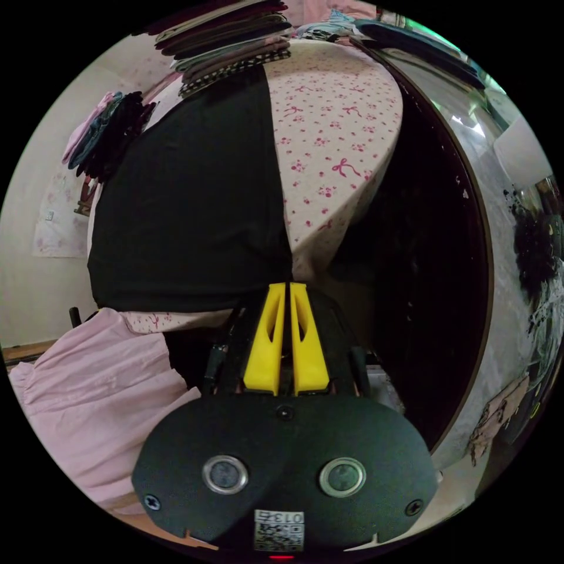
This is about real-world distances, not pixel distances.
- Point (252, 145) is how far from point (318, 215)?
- 6.4 inches
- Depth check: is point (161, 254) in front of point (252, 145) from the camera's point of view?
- No
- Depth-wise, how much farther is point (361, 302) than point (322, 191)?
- 29.1 inches
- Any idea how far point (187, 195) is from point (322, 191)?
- 8.7 inches
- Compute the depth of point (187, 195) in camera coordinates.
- 9.0 inches
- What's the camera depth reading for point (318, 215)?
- 7.0 inches
